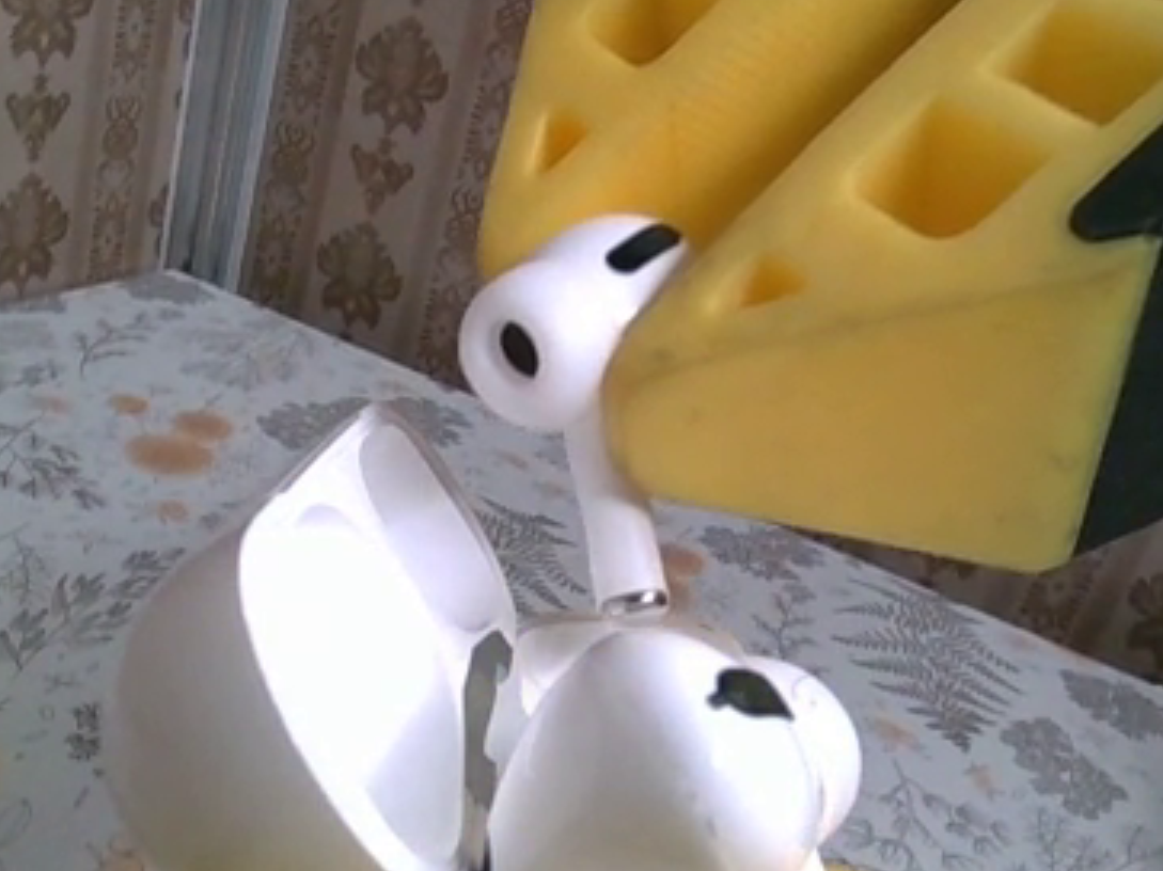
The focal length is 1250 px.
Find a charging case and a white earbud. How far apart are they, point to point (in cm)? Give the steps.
Charging case: at (283, 728), depth ~ 5.5 cm
White earbud: at (674, 779), depth ~ 5.6 cm
Offset across the image ~ 1.7 cm
Depth offset = 5.6 - 5.5 = 0.1 cm
Distance = sqrt(offset across the image**2 + depth offset**2) = sqrt(1.7**2 + 0.1**2) = 1.7 cm
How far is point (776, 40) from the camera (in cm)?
10.5
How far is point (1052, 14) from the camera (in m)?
0.089
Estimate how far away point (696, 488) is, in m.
0.097
